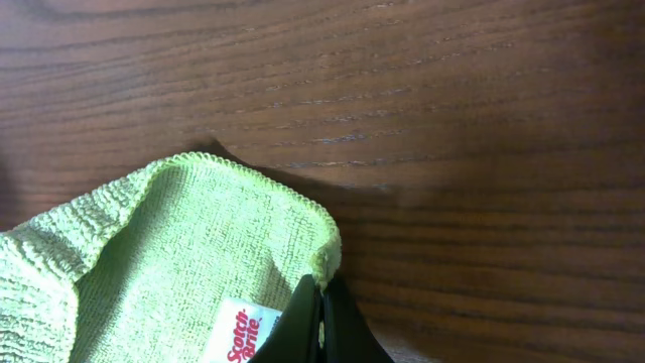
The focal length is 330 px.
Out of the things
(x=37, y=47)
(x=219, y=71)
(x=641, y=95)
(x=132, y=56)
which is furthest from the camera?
(x=37, y=47)

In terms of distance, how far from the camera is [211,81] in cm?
14.0

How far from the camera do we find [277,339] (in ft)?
0.195

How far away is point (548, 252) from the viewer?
0.294 feet

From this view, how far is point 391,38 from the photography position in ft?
0.370

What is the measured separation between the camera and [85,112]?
0.556 ft

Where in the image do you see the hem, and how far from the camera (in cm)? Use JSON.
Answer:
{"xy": [325, 251], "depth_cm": 9.7}

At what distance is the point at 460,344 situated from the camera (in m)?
0.095

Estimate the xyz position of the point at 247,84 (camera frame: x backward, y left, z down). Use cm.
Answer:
(-13.3, 2.9, -3.9)

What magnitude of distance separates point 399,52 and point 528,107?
0.143 feet

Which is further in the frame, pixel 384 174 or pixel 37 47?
pixel 37 47

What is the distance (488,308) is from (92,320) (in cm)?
13.6

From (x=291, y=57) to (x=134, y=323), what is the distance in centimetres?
11.5

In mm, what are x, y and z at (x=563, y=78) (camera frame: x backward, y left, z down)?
(-92, -70, -29)

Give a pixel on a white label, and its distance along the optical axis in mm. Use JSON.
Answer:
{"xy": [242, 328], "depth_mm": 106}

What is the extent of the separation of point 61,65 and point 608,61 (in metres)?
0.245

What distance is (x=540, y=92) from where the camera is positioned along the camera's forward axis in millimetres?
94

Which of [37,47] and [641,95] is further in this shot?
[37,47]

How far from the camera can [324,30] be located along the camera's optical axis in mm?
123
